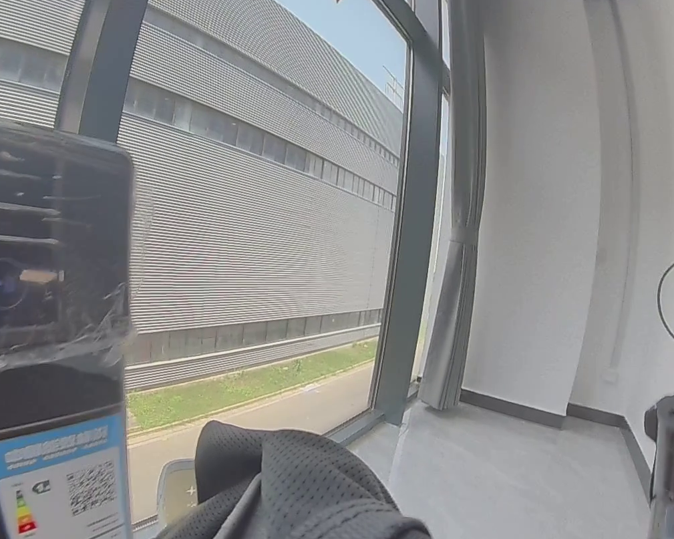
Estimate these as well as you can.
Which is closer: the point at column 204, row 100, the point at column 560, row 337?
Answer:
The point at column 204, row 100.
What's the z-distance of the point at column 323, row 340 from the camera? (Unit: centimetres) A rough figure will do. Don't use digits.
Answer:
One hundred twenty-one centimetres.
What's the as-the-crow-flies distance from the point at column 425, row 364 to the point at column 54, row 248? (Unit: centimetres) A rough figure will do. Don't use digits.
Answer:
Two hundred eight centimetres.
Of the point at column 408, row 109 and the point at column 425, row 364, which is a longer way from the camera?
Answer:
The point at column 425, row 364.
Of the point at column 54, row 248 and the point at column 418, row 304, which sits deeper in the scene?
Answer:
The point at column 418, row 304.
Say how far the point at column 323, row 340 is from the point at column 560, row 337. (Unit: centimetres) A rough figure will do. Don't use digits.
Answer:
One hundred fifty-three centimetres.
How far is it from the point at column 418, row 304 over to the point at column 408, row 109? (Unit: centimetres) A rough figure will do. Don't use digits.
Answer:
Ninety-eight centimetres.
